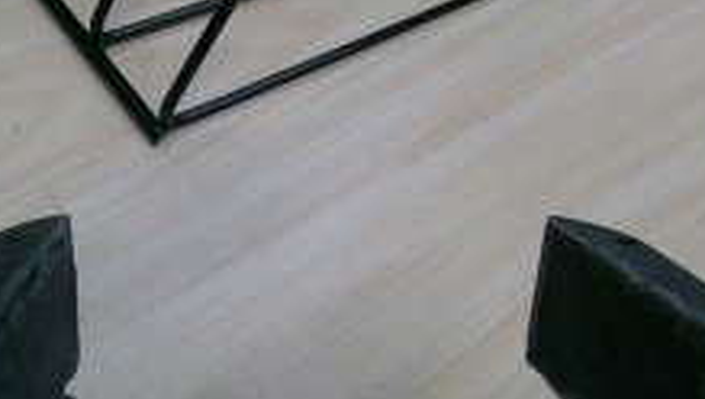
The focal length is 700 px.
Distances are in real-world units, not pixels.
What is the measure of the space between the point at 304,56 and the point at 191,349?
0.09 metres

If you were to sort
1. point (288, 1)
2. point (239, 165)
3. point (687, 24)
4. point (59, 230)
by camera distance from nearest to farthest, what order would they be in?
point (59, 230), point (239, 165), point (288, 1), point (687, 24)

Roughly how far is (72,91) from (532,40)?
143mm

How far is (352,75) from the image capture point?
0.20m

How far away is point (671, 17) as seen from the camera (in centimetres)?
26.1

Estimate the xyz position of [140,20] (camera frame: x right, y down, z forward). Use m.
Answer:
(-0.059, -0.050, 0.189)

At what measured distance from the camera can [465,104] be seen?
0.20 meters

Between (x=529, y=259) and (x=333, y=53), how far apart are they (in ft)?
0.25

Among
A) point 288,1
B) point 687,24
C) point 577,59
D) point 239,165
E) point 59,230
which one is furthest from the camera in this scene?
point 687,24

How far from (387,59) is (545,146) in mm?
50

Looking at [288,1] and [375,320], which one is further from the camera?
[288,1]

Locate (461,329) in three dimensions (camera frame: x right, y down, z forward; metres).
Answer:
(0.024, 0.029, 0.162)

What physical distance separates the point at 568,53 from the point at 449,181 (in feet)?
0.24

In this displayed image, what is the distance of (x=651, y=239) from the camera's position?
0.20m

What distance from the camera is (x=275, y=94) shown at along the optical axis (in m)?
0.19

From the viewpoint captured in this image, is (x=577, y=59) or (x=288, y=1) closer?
(x=288, y=1)

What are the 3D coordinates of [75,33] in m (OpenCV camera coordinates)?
(-0.073, -0.044, 0.178)

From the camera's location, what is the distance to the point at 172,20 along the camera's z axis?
0.628ft

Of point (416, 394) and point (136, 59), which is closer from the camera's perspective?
point (416, 394)

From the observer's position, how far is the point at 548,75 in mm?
223

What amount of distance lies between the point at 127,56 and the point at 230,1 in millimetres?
40

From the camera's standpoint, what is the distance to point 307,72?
0.20m

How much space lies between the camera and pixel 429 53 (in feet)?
0.70
